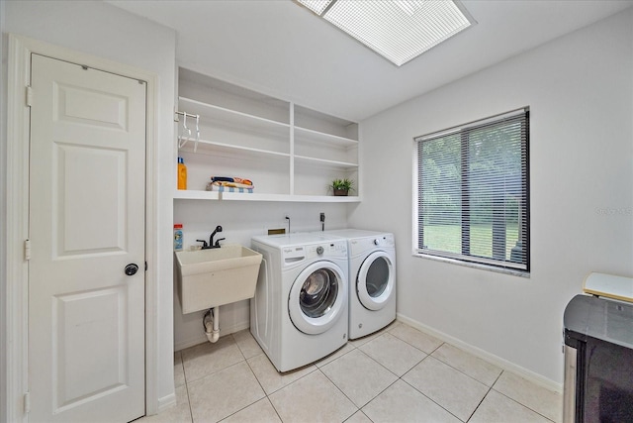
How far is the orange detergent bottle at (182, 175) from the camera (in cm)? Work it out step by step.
Edge pixels: (182, 157), (181, 190)
Physical size: about 26.9 cm
Apparent size = sqrt((182 - 181)^2 + (190 - 157)^2) = 33 px
Focal length: about 220 px
Distance from the camera = focal length * physical size / apparent size = 220 * 26.9 / 33 = 179.3 cm
